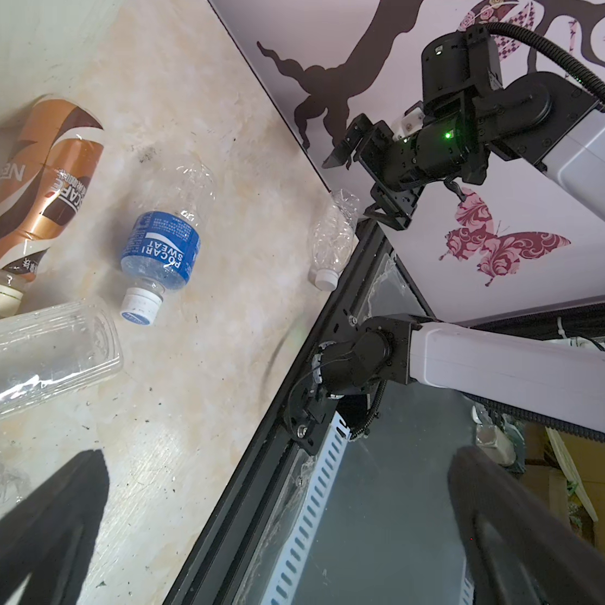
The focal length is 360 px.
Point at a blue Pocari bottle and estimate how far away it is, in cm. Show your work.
Position in the image: (163, 246)
Opposite edges: (133, 229), (199, 251)
Apparent span = √((199 - 133)² + (251 - 229)²) = 70 px
Actual span ≈ 6.1 cm
Distance from the camera = focal length × actual span / apparent span = 360 × 6.1 / 70 = 31.4 cm
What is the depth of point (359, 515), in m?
0.471
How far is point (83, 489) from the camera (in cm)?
8.5
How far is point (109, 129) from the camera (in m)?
0.382
